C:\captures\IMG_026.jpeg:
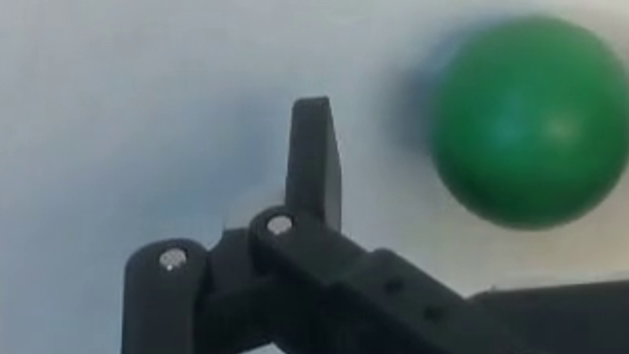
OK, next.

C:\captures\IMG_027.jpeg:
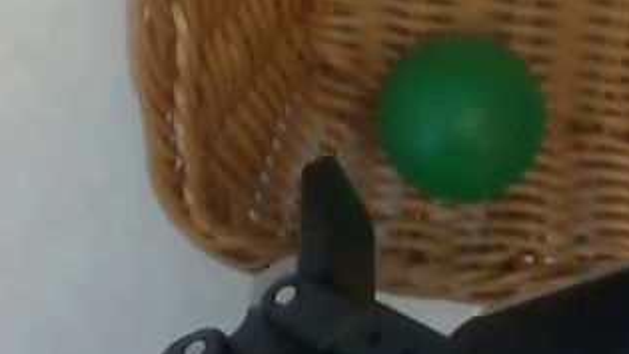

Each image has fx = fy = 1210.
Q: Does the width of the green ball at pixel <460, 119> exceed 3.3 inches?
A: nope
